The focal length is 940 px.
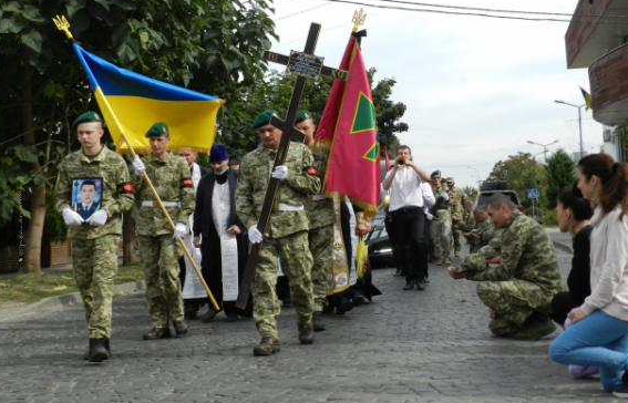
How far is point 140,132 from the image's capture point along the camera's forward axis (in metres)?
10.3

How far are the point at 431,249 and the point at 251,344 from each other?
11.1 m

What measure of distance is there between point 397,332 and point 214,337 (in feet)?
5.59

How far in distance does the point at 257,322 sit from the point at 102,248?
1.38 m

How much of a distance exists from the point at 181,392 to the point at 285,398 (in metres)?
0.74

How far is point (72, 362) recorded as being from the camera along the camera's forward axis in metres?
7.46

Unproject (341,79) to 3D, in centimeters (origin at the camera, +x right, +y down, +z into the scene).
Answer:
(24, -107, 817)

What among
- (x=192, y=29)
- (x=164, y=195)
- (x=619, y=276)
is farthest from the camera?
(x=192, y=29)

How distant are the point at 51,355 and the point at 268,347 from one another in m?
1.88

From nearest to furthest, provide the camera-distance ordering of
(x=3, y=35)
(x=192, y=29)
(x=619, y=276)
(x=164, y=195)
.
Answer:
(x=619, y=276) → (x=164, y=195) → (x=3, y=35) → (x=192, y=29)

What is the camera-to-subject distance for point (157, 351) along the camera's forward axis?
7.92 metres

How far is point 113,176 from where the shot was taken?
304 inches

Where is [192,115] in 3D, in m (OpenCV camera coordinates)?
(-1.37, -0.97, 10.56)

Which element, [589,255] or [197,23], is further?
[197,23]

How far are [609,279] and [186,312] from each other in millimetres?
6060

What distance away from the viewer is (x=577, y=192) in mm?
6428

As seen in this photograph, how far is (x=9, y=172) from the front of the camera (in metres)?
14.8

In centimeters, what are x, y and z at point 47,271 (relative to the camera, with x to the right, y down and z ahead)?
(-553, 146, 1949)

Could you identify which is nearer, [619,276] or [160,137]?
[619,276]

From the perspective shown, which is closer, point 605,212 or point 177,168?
point 605,212

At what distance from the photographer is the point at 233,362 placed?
721 cm

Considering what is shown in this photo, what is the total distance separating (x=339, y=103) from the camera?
9.52 meters

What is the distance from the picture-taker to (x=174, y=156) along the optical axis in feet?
29.7
